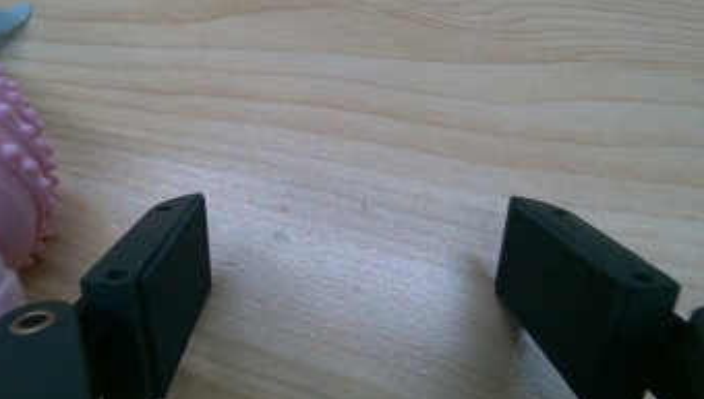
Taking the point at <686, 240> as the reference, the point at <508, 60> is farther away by 2.8 centimetres.
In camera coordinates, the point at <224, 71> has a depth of 13.4 centimetres.
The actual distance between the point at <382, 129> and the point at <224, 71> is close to 5.1 centimetres.
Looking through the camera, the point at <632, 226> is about 11.6 centimetres away.
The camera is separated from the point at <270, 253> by 10.6 centimetres.
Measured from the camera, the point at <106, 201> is 10.9 centimetres away.
